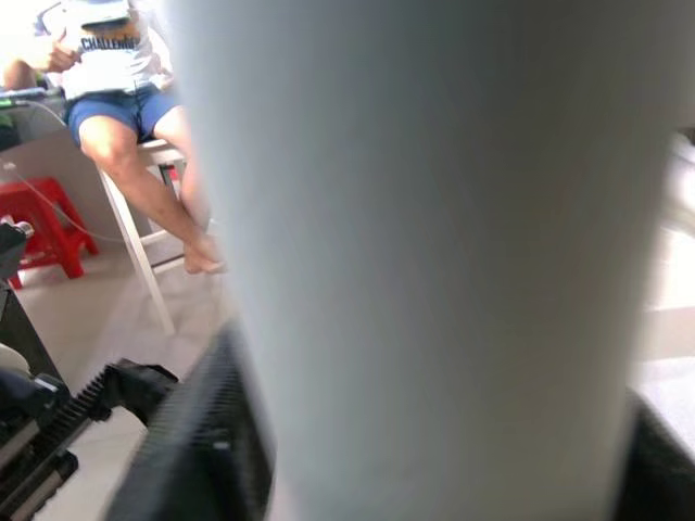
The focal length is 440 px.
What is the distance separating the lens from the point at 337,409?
60mm

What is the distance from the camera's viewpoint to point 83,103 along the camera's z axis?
1.18 meters

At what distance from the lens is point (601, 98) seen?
0.04m

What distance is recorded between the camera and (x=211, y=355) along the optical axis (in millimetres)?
71

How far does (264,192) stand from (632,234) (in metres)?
0.04

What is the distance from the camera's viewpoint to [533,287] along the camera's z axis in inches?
1.99

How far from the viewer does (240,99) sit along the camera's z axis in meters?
0.05

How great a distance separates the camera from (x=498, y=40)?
0.04 m

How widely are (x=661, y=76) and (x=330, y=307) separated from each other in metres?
0.04

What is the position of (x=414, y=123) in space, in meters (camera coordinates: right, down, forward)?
(0.007, -0.013, 0.043)

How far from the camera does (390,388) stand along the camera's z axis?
0.184 feet

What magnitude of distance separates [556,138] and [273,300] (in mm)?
38

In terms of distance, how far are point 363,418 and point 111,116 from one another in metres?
1.30

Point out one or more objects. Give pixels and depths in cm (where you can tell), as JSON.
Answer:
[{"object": "person", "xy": [121, 99]}, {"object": "leg", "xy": [434, 262], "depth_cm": 4.8}, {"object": "red stool", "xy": [42, 216]}]

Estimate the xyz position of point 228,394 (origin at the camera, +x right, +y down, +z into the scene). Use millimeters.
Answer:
(-18, 21, 65)
